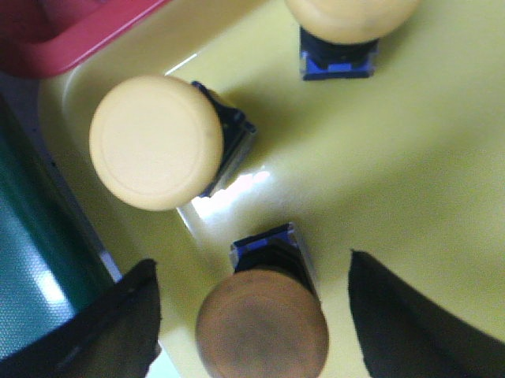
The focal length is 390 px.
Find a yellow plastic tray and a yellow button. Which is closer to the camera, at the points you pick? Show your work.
Yellow plastic tray: at (384, 164), depth ≈ 17.5 cm
Yellow button: at (156, 133), depth ≈ 11.0 cm
Comparison: 11.0 < 17.5
Closer to the camera: yellow button
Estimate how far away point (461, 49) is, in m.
0.167
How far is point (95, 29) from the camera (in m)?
0.159
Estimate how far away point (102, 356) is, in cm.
7.6
